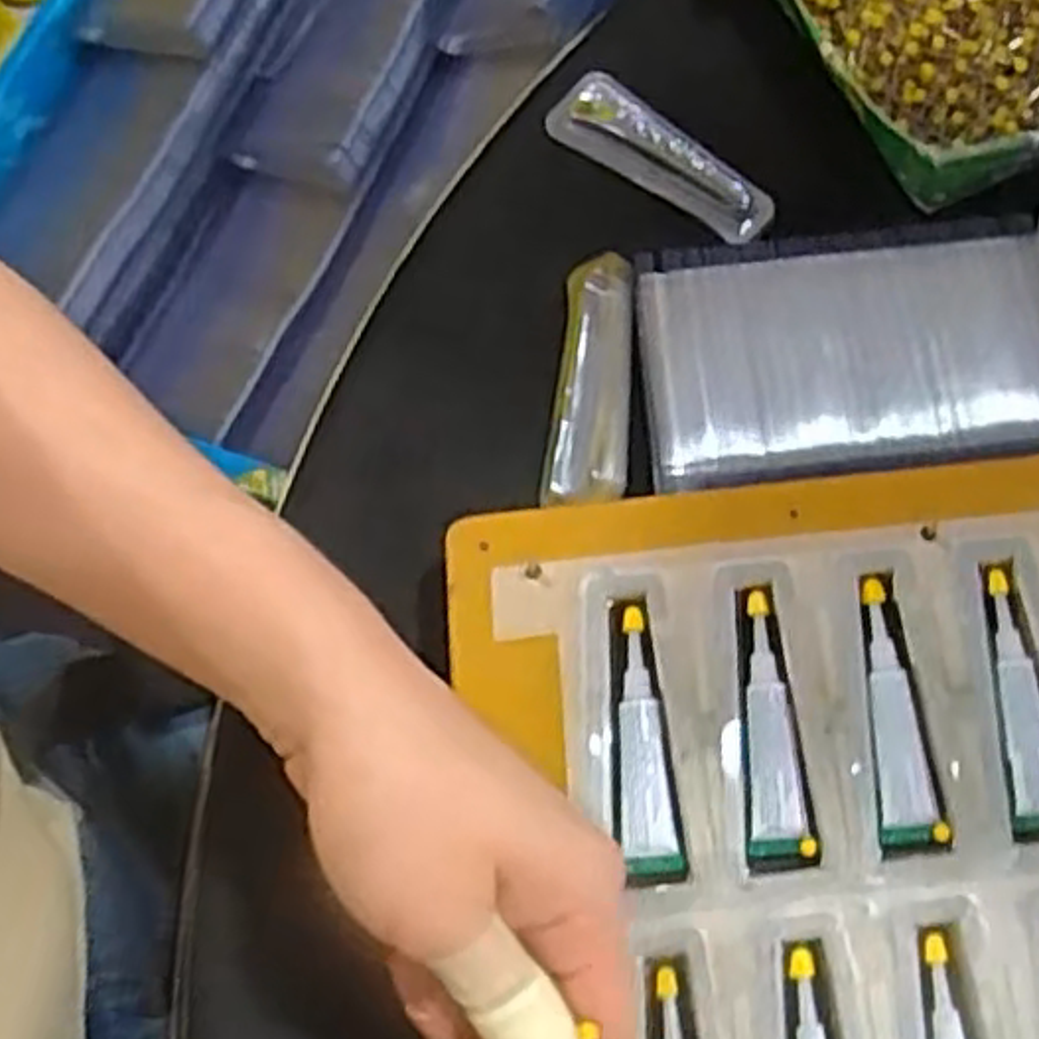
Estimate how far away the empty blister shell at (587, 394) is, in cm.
44.0
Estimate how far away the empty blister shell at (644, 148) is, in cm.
47.6
